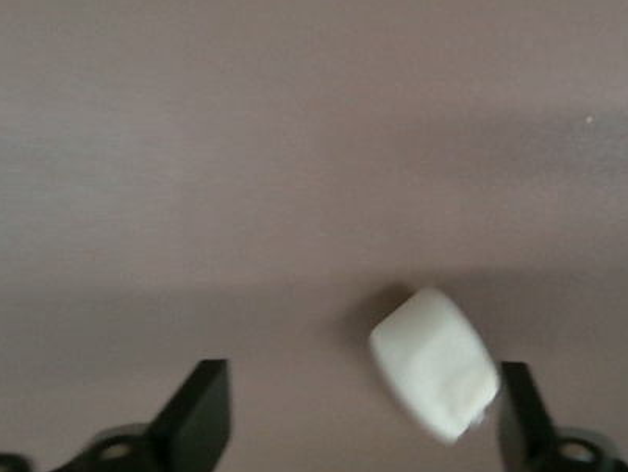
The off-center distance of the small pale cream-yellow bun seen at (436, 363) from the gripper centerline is 1.0 in to the right.
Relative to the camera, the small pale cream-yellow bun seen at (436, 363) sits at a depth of 10.1 in.
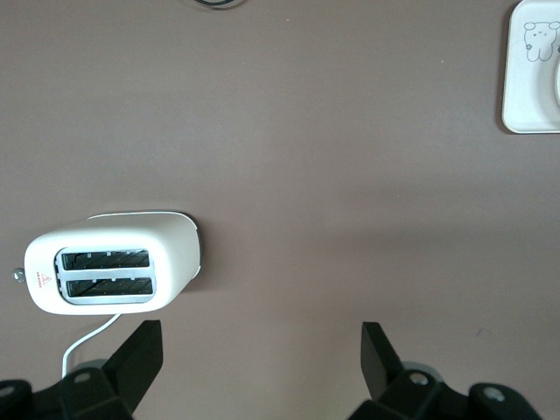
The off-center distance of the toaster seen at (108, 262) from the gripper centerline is 10.2 in to the left.
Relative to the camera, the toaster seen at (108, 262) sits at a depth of 20.5 in.
